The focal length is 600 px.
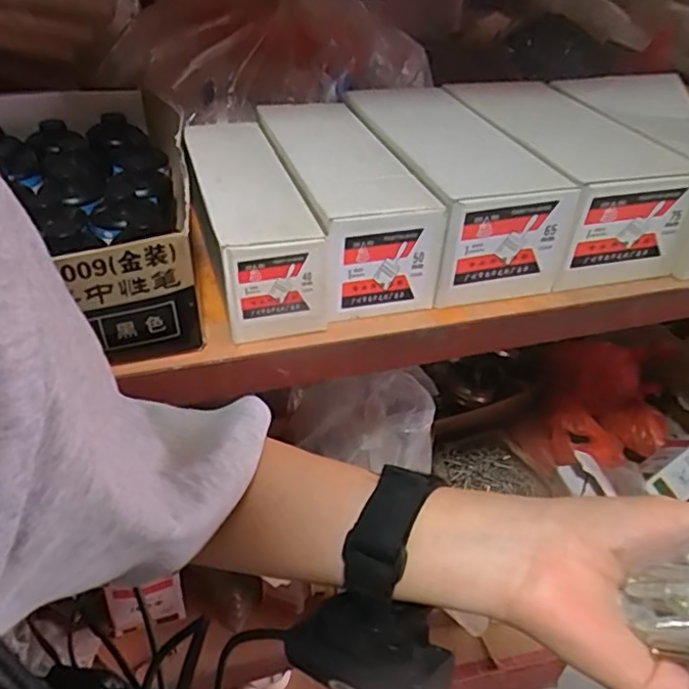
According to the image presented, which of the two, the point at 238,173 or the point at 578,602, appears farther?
the point at 238,173

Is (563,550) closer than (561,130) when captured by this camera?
Yes

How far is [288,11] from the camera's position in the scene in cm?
55.3

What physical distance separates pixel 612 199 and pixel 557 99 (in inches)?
7.50

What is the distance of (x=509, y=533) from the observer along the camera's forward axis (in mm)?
241

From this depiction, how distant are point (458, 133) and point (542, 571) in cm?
37.4

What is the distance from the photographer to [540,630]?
224mm

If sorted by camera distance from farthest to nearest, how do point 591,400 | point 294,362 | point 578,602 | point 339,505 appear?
1. point 591,400
2. point 294,362
3. point 339,505
4. point 578,602

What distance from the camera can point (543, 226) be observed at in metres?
0.407

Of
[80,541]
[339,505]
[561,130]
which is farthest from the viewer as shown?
[561,130]

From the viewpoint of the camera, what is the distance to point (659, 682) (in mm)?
212

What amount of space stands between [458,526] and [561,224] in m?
0.248

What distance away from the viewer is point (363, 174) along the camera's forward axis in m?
0.421

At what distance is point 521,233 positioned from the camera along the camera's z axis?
40.6cm

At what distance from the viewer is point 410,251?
0.390 metres

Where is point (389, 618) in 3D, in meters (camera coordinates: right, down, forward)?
(0.019, 0.112, 0.248)

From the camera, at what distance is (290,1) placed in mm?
547

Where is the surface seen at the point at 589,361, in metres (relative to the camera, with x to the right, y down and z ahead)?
(0.325, 0.022, 0.802)

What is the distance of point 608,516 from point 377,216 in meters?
0.210

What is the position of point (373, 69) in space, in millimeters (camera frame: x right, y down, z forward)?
(26, -245, 538)

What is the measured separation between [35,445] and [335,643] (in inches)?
6.38

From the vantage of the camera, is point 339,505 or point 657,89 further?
point 657,89

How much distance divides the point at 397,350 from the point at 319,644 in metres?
0.188
